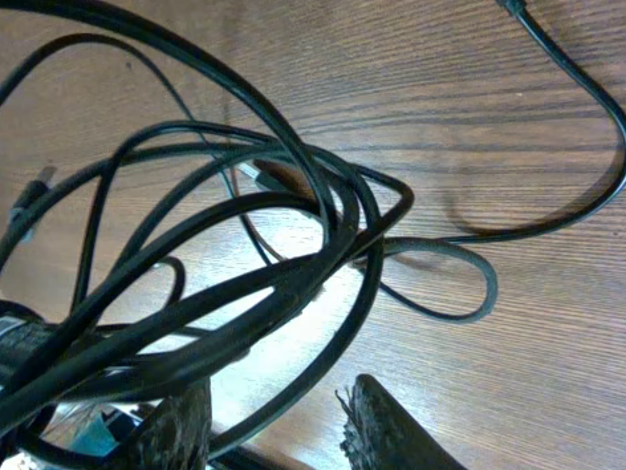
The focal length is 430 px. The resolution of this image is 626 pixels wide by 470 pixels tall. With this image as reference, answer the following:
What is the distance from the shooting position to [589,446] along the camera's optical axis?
0.219 metres

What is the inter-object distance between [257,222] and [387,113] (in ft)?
0.376

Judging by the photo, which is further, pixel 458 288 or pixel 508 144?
pixel 458 288

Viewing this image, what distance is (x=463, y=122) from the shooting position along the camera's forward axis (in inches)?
6.95

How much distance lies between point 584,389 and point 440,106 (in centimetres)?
14.6

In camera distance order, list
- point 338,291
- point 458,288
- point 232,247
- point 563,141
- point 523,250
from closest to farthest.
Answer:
point 563,141
point 523,250
point 458,288
point 338,291
point 232,247

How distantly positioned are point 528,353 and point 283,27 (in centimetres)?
19.3

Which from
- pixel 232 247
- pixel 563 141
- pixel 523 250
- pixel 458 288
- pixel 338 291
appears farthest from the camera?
pixel 232 247

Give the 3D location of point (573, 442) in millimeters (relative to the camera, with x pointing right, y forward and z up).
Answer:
(130, 223, -104)

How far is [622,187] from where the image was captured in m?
0.157

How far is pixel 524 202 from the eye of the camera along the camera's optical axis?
179 millimetres

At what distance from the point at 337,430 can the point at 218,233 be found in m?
0.182

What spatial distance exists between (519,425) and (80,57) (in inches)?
14.22

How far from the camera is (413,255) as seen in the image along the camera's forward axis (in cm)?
22.1

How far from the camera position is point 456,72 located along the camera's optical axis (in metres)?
0.169

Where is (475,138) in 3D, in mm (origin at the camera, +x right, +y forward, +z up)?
(65, 177, 39)

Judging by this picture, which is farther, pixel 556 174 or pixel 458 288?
pixel 458 288

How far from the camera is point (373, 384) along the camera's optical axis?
0.278 feet

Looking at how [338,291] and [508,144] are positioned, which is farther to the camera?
[338,291]

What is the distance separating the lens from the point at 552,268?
18.6cm

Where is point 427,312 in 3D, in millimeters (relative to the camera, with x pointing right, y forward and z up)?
(60, 231, -41)

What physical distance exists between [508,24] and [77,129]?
1.050ft

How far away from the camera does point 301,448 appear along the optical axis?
387 mm
